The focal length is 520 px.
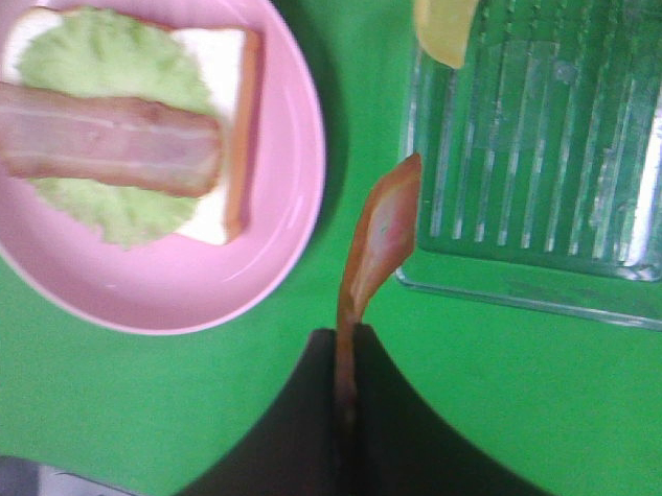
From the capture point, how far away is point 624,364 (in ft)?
0.875

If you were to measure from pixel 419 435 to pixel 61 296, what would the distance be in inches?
10.70

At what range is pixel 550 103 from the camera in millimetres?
242

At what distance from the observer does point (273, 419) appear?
0.269 feet

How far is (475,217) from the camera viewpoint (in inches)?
10.26

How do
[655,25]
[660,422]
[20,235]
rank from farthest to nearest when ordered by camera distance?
[20,235] > [660,422] > [655,25]

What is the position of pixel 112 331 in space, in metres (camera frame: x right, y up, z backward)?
(-0.136, -0.052, -0.329)

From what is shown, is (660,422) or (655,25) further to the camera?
(660,422)

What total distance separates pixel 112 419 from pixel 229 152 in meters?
0.203

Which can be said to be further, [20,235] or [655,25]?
[20,235]

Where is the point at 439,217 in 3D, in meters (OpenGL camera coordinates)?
(0.055, 0.015, -0.264)

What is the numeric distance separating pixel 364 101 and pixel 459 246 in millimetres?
88

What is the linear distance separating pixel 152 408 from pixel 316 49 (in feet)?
0.787

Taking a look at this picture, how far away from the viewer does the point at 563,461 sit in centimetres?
28.5

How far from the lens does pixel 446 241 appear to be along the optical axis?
0.268 metres

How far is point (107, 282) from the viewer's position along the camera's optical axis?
1.003ft

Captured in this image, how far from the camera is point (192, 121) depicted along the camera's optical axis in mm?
248

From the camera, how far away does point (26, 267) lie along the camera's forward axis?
294 mm

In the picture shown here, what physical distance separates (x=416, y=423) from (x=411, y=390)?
0.037 ft

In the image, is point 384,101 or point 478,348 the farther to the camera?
point 478,348

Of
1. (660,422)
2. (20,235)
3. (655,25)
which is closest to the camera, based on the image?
(655,25)

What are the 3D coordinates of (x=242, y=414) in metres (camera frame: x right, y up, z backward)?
(-0.054, -0.101, -0.323)

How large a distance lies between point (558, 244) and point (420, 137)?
3.35 inches
